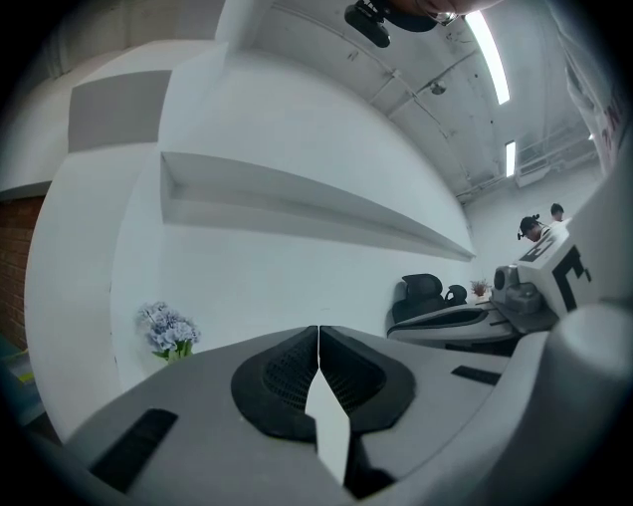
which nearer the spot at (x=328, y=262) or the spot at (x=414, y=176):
The spot at (x=328, y=262).
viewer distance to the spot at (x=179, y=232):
14.9 inches.
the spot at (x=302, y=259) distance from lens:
22.7 inches.
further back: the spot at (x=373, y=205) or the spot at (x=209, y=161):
The spot at (x=373, y=205).
